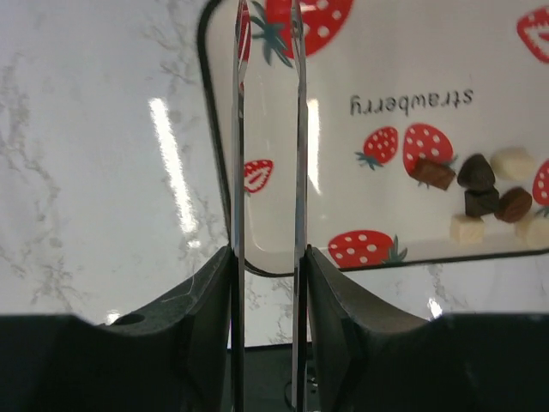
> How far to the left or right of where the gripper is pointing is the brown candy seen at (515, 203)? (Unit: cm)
Approximately 23.5 cm to the right.
